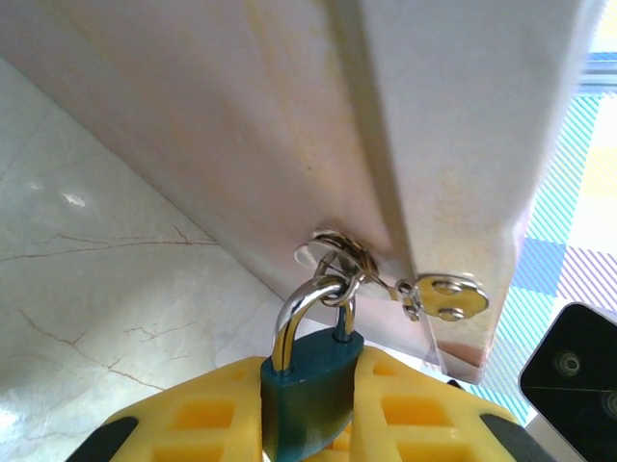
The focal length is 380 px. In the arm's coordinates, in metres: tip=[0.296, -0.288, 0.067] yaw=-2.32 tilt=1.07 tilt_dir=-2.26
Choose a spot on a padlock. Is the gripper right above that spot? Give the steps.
Padlock: at (310, 385)
Where the gripper would land: (166, 319)
Error right in the image ≈ -0.012 m (measured parallel to the ground, though from here the point appears right of the landing spot)
Error up in the image ≈ 0.012 m (measured parallel to the ground, though from here the point appears below the landing spot)
Image right, in the arm's axes = (cos(yaw), sin(yaw)) = (cos(-2.32), sin(-2.32)) = (-0.681, -0.732)
Image up, in the arm's axes = (-sin(yaw), cos(yaw)) = (0.732, -0.681)
Move = error right × image right + error up × image up = -0.012 × (-0.681, -0.732) + 0.012 × (0.732, -0.681) = (0.017, 0.001) m
Target = tip + move = (0.296, -0.288) + (0.017, 0.001) = (0.313, -0.287) m
Length of the move = √(0.017² + 0.001²) = 0.017 m
Lined up (within 0.02 m)? 0.017 < 0.02, so yes
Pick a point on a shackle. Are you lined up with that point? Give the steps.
Shackle: at (289, 318)
Where the gripper would land: (166, 319)
Error right in the image ≈ -0.010 m (measured parallel to the ground, though from here the point appears right of the landing spot)
Error up in the image ≈ 0.024 m
Image right, in the arm's axes = (cos(yaw), sin(yaw)) = (cos(-2.32), sin(-2.32)) = (-0.681, -0.732)
Image up, in the arm's axes = (-sin(yaw), cos(yaw)) = (0.732, -0.681)
Move = error right × image right + error up × image up = -0.010 × (-0.681, -0.732) + 0.024 × (0.732, -0.681) = (0.024, -0.009) m
Target = tip + move = (0.296, -0.288) + (0.024, -0.009) = (0.320, -0.297) m
Length of the move = √(0.024² + (-0.009)²) = 0.026 m
Lined up (within 0.02 m)? 0.026 ≥ 0.02, so no
